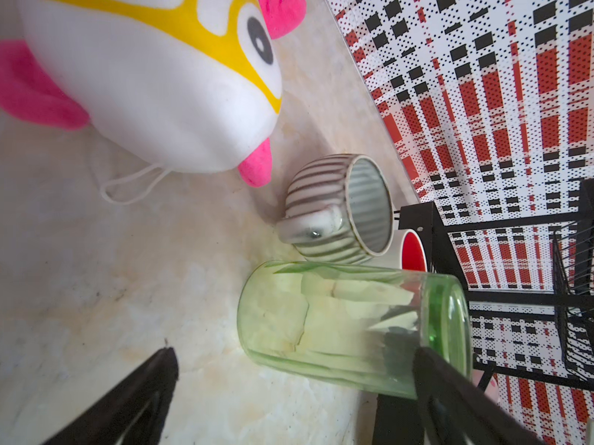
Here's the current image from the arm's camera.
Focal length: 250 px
Euclidean the surface at (x=459, y=125)–the surface at (x=244, y=67) (inches): 21.0
3D dist the surface at (x=365, y=386) to the surface at (x=322, y=138) (inches): 9.9
the surface at (x=365, y=386) depth (from camera) (inches): 5.5
Euclidean the surface at (x=329, y=370)–the surface at (x=64, y=198) (inches): 6.5
closer: the surface at (x=329, y=370) or the surface at (x=459, y=125): surface at (x=329, y=370)
lens-to-surface at (x=322, y=138) distance (inches): 12.3
